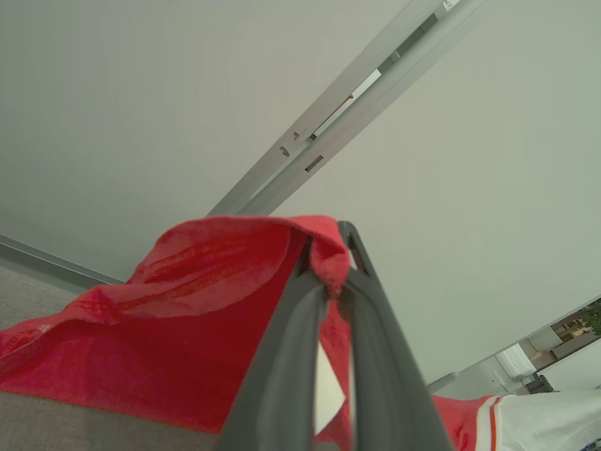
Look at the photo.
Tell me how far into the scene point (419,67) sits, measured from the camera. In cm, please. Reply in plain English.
It's about 39.1 cm away.
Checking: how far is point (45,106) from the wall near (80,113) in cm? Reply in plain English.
Around 3.9 cm, point to point.
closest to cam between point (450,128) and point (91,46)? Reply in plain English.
Point (91,46), it seems.
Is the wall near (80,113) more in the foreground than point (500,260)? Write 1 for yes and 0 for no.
1
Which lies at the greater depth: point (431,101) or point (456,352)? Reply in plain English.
I think point (456,352).
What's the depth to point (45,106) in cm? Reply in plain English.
Its depth is about 38.2 cm.
